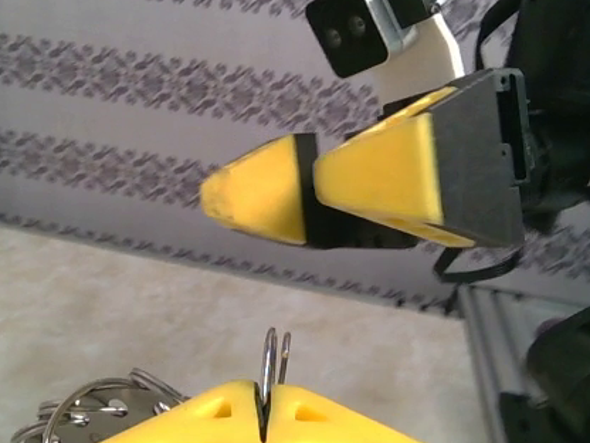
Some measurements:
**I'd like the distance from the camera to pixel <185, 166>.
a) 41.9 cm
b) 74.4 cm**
b)

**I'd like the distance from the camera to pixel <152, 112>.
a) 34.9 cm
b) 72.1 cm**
b)

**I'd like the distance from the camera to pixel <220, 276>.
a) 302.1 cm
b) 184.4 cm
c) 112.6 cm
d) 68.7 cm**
d)

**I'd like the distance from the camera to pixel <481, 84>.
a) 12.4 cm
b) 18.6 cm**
b)

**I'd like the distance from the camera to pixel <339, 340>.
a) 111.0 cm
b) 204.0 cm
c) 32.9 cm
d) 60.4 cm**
d)

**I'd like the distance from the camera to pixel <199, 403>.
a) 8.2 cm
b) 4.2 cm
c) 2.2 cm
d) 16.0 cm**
a)

